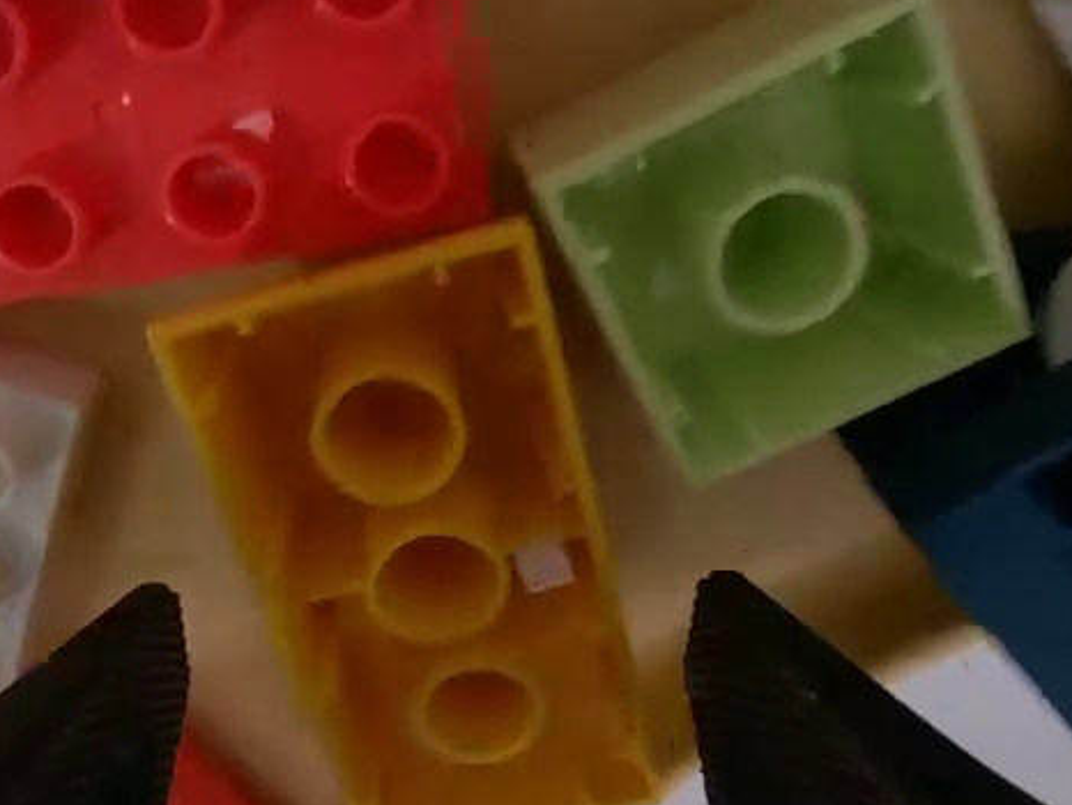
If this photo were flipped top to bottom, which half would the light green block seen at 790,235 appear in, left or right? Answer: Right
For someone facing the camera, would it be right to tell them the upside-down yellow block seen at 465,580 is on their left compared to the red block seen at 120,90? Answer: Yes
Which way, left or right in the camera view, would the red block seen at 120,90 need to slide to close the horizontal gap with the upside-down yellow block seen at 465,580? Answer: Right
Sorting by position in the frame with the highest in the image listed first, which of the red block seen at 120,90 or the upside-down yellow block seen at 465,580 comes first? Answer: The red block
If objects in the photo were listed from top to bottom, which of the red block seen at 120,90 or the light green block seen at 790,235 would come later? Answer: The light green block
